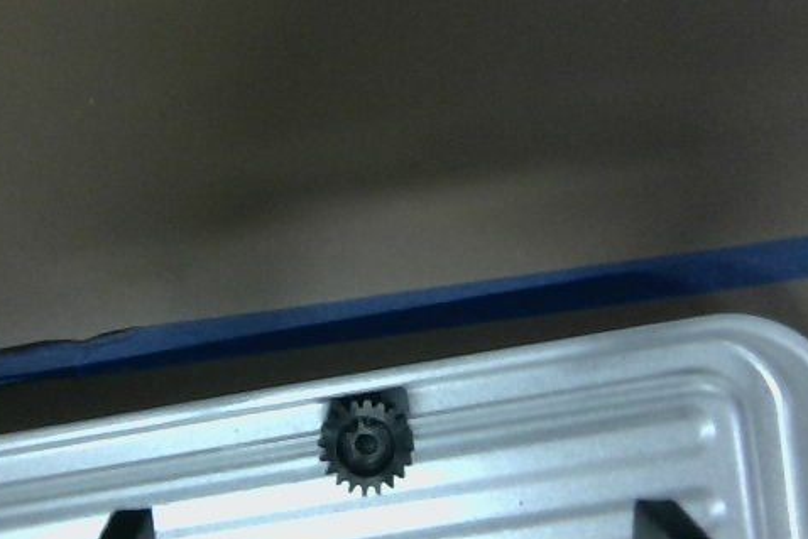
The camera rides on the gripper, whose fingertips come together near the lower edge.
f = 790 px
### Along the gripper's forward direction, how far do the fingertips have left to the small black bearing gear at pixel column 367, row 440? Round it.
2 centimeters

